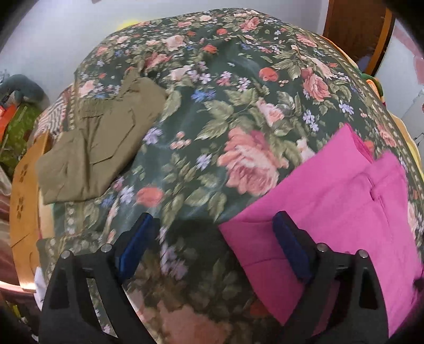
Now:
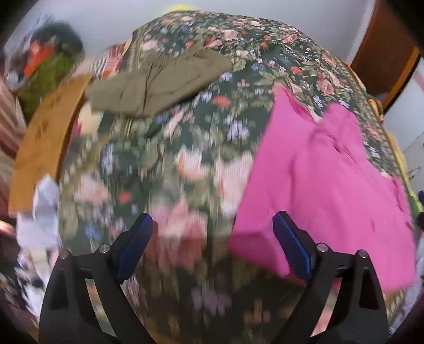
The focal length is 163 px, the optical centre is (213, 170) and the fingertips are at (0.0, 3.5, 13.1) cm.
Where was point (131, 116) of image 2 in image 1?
[79, 200]
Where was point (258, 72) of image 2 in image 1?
[204, 105]
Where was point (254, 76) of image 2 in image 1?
[196, 117]
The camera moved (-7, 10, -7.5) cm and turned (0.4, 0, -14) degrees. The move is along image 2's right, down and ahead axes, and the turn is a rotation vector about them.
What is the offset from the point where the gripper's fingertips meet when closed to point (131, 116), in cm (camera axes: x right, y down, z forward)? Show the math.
In image 1: (79, 200)
Lens distortion: too large to triangulate
Estimated depth: about 27.6 cm
Right of the camera: about -16.0 cm
Down from the camera: about -10.6 cm
Offset = (right, down, depth) - fingertips = (-16.0, -10.6, 27.6) - (0.0, 3.5, 13.1) = (-16.0, -14.1, 14.5) cm
Would the fingertips close on that exact spot? no
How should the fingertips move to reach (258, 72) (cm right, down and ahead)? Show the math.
In image 1: (204, 105)
Lens distortion: too large to triangulate
Estimated depth: about 23.5 cm
Right of the camera: about 7.8 cm
Down from the camera: about -16.8 cm
Offset = (right, down, depth) - fingertips = (7.8, -16.8, 23.5) - (0.0, 3.5, 13.1) = (7.8, -20.3, 10.4) cm
Would the fingertips close on that exact spot? no
